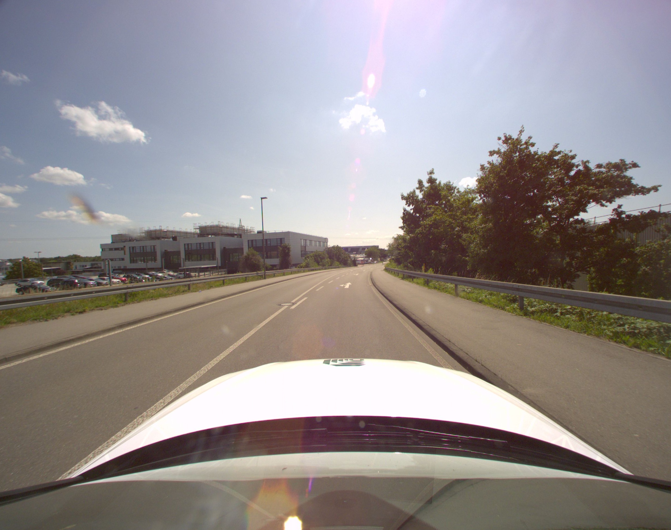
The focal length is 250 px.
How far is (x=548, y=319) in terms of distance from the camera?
5389 mm

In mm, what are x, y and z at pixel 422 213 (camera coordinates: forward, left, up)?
(25535, -8333, 5040)

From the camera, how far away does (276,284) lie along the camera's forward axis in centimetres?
1947

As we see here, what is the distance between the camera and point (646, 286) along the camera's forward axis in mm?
6253

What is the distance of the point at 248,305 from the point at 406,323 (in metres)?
5.98

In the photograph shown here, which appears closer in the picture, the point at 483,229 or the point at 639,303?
the point at 639,303

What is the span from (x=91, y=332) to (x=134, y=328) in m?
0.75

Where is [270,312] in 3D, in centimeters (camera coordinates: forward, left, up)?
(800, 223, -154)

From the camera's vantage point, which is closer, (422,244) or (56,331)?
(56,331)

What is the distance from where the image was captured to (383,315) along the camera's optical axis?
7267 millimetres

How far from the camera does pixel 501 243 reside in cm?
1127

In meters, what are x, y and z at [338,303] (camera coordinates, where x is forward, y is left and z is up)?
(9.63, 0.07, -1.52)

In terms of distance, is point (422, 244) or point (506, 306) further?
point (422, 244)

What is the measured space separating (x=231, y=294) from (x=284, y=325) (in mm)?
7289

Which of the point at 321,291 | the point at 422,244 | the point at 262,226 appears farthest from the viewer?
the point at 422,244

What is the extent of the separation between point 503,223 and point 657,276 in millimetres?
5592

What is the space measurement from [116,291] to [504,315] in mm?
12584

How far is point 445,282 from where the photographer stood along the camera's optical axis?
1309 centimetres

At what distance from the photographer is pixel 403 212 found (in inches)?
996

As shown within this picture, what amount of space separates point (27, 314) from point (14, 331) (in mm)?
1822

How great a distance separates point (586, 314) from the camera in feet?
17.8

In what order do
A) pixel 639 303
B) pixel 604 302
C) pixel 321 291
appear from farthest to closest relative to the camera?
pixel 321 291 > pixel 604 302 > pixel 639 303

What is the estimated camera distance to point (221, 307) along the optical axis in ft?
29.8
